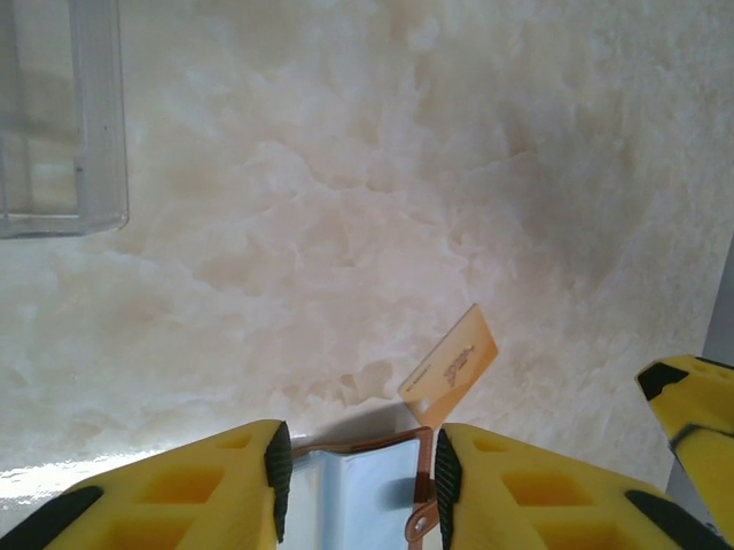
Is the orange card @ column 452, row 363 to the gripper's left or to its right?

right

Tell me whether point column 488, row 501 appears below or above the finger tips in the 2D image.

below

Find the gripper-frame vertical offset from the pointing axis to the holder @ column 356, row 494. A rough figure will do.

down by 16 cm

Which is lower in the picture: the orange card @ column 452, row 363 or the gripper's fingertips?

the gripper's fingertips

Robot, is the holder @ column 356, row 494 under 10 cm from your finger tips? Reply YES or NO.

NO

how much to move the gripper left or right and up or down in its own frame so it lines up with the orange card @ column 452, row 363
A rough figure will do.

right by 6 cm / down by 12 cm

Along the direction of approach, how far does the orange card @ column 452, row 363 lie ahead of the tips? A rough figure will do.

about 19 cm

